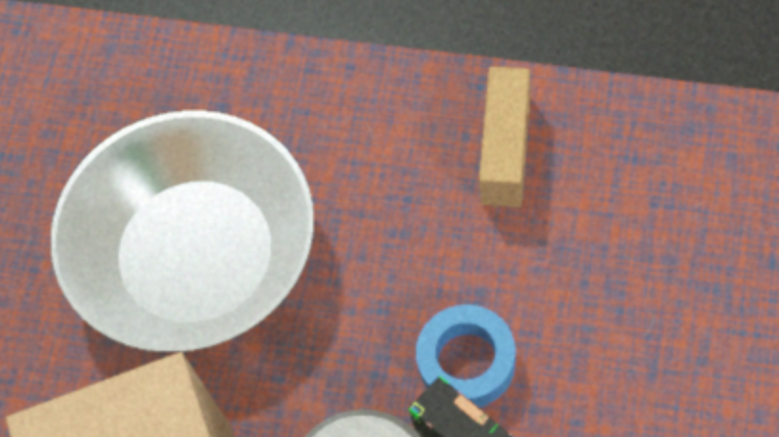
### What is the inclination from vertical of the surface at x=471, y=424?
about 90°

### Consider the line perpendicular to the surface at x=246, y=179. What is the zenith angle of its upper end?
about 48°

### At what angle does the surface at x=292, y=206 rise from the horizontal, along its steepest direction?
about 53°

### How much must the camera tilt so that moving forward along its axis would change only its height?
about 24°

